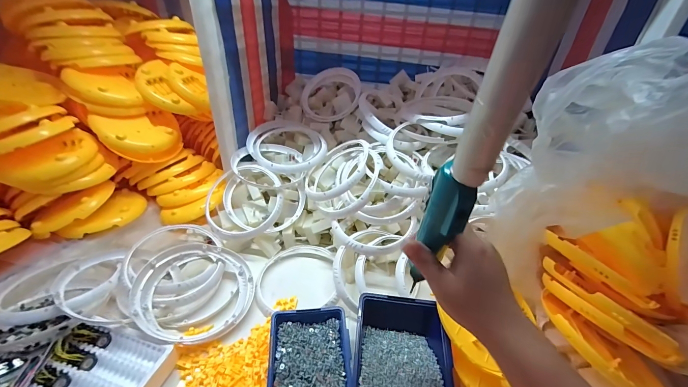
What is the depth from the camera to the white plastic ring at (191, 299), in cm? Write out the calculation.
Edges: (129, 293), (253, 293)
Actual span across the line of sight ≈ 23.3 cm
Span in pixels = 253 - 129 = 124 px
Focal length ≈ 290 px
Distance from the camera = focal length · actual span / span in pixels = 290 · 23.3 / 124 = 54.5 cm
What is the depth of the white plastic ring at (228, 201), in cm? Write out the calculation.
Edges: (206, 196), (273, 226)
Actual span across the line of sight ≈ 17.1 cm
Span in pixels = √((273 - 206)² + (226 - 196)²) = 73 px
Distance from the camera = focal length · actual span / span in pixels = 290 · 17.1 / 73 = 67.9 cm
